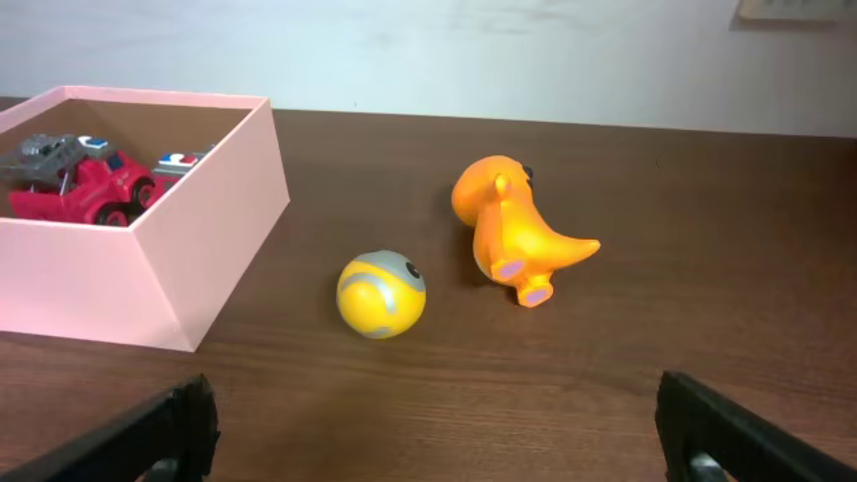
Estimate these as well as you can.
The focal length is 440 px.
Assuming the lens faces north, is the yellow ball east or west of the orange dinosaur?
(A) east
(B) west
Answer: B
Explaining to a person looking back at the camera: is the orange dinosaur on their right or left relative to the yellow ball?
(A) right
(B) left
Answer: B
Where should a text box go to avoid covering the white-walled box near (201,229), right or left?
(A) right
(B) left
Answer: A
